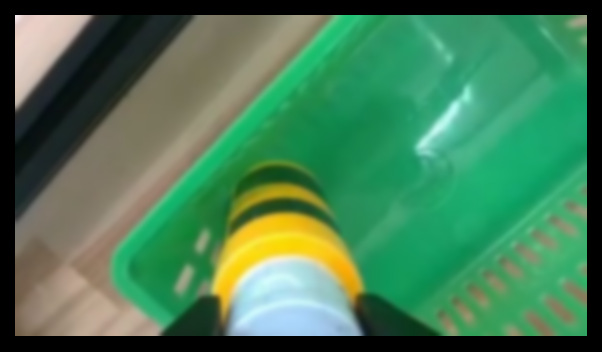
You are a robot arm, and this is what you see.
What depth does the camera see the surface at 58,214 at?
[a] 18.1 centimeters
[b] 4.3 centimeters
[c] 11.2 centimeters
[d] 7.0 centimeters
[a] 18.1 centimeters

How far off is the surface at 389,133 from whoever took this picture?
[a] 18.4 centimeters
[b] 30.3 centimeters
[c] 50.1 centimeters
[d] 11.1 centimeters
[a] 18.4 centimeters

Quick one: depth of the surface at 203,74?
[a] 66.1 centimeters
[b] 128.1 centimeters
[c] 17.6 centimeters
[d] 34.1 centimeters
[c] 17.6 centimeters

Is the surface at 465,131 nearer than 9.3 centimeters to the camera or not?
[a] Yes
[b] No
[b] No

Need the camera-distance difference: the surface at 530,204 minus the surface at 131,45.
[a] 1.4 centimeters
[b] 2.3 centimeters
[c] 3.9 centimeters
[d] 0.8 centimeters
[c] 3.9 centimeters

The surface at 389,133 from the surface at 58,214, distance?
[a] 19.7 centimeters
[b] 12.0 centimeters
[b] 12.0 centimeters

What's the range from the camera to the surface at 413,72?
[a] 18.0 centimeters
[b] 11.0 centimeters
[a] 18.0 centimeters

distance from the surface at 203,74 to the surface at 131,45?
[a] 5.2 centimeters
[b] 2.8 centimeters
[b] 2.8 centimeters

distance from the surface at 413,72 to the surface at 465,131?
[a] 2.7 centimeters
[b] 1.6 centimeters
[a] 2.7 centimeters

